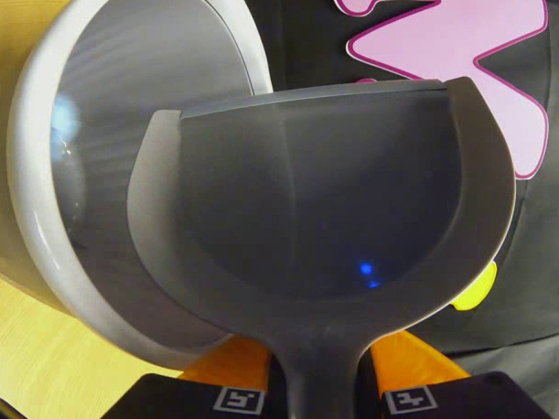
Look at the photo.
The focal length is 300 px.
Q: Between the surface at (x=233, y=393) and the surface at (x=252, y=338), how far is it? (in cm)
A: Around 4.1 centimetres
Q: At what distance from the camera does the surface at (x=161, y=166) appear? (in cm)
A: Around 16.1 centimetres
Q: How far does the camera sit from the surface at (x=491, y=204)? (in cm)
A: Around 11.2 centimetres
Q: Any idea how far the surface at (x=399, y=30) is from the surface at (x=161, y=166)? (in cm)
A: Around 37.1 centimetres
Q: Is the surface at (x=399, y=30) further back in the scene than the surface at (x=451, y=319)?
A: No
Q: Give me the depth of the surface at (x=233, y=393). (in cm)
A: Around 6.9 centimetres
